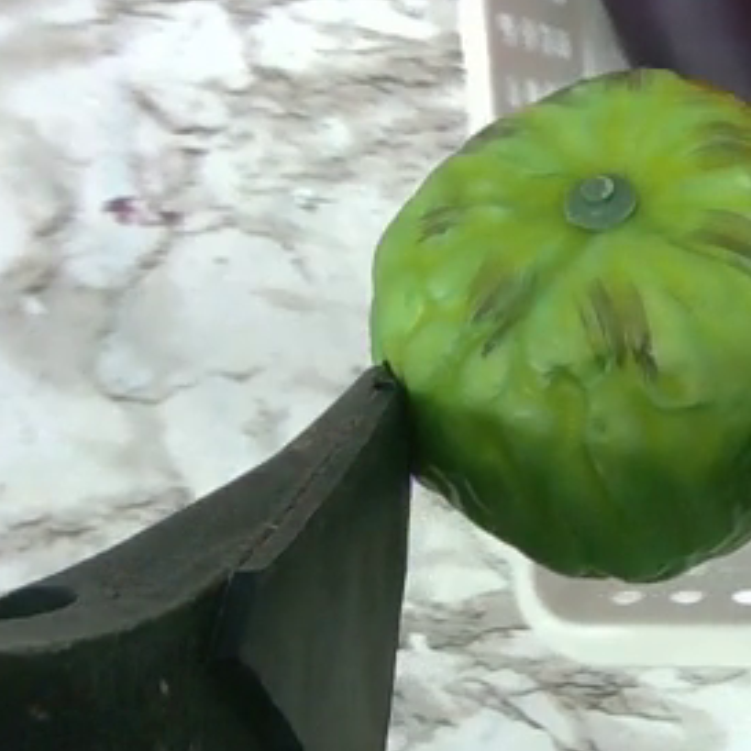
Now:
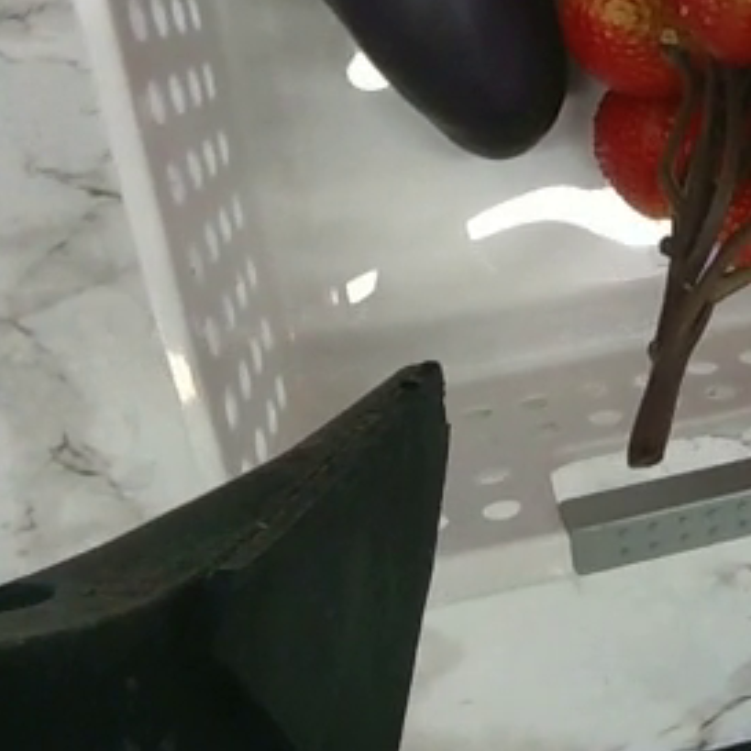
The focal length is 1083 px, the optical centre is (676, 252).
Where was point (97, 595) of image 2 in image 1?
on the gripper
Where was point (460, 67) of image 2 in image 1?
out of view
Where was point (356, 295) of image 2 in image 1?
hidden
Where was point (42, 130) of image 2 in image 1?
hidden
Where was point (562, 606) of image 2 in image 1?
out of view
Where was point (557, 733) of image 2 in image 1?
out of view
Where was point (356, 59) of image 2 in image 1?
hidden
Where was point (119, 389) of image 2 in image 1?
hidden
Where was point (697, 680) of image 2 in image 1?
out of view
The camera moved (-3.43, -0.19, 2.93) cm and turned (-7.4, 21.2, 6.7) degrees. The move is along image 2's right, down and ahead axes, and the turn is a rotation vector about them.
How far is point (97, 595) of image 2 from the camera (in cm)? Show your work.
Match in image 1: it moves with the camera, so can't triangulate
Depth by eye ≈ 7.4 cm
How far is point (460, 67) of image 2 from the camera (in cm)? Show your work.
Match in image 1: out of view, so can't triangulate
Depth by eye ≈ 22.8 cm
